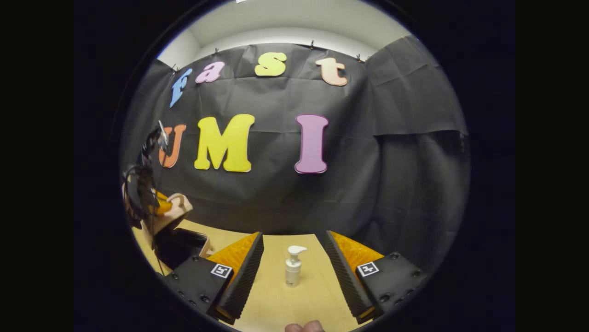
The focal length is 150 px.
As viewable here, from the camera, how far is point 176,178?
717mm

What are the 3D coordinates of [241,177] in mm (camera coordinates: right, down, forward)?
(-239, -16, 710)

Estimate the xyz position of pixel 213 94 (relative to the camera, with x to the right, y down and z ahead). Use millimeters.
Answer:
(-463, -583, 679)

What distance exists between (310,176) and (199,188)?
0.612 meters

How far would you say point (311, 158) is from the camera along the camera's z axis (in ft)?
2.365

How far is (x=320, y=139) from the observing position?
2.353 ft

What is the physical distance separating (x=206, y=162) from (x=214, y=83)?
58.1 centimetres

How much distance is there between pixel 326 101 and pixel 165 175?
1091 millimetres

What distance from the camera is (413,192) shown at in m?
0.602

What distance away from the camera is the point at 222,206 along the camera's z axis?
2.408 feet

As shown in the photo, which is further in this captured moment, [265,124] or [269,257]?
[265,124]

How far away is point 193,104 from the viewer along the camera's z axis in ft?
2.207

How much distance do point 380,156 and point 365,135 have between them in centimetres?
17.5

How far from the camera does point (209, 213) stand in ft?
2.451

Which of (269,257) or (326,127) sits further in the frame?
(326,127)

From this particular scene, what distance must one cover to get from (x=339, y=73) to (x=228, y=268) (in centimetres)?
113.7

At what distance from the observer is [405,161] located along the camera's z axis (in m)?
0.656

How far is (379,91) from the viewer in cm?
72.2

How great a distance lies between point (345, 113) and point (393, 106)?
0.335 metres

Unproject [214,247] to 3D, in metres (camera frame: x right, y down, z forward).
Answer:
(-0.356, 0.356, 0.571)

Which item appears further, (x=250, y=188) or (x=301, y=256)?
(x=250, y=188)
